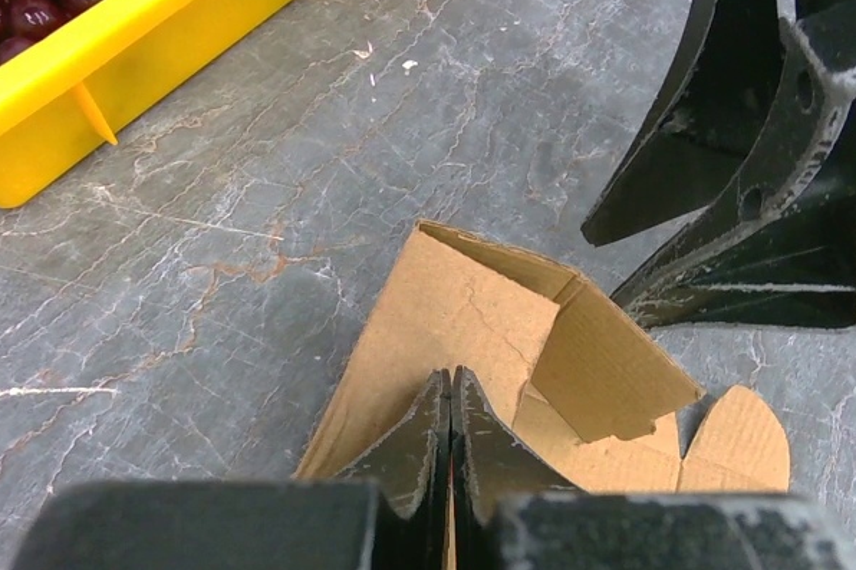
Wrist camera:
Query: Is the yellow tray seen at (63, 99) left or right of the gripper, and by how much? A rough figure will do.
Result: 14 cm to the left.
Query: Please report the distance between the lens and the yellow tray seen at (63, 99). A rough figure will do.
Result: 21 cm.
